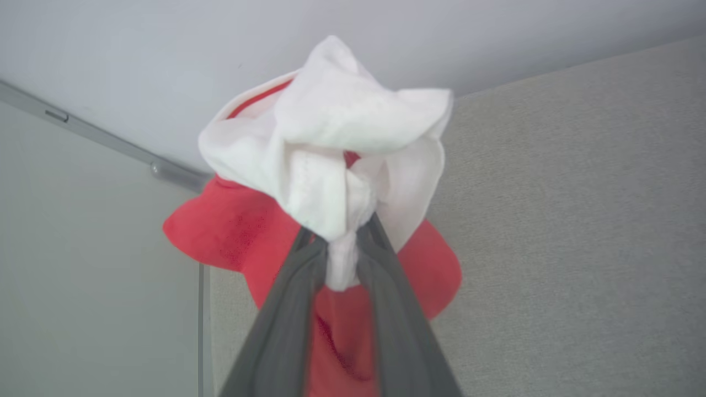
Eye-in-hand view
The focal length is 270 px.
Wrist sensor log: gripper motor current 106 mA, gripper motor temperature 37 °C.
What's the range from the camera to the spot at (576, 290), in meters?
0.278
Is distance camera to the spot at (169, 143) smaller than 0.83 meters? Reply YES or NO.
YES
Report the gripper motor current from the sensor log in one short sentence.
The gripper motor current is 106 mA.
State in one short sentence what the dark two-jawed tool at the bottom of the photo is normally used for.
It is normally used for grasping and holding objects.
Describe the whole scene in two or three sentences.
A dark gripper reaches in from the bottom of the view, with a bunched piece of red and white fabric at its tips. Behind it are a textured grey surface on the right, a smooth pale grey panel on the left and a plain whitish surface along the top. A narrow metallic strip runs along the upper edge of the panel on the left.
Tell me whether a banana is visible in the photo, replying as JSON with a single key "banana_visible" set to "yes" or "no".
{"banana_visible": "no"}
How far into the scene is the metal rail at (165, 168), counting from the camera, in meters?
0.685
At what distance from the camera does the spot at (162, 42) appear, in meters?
0.402
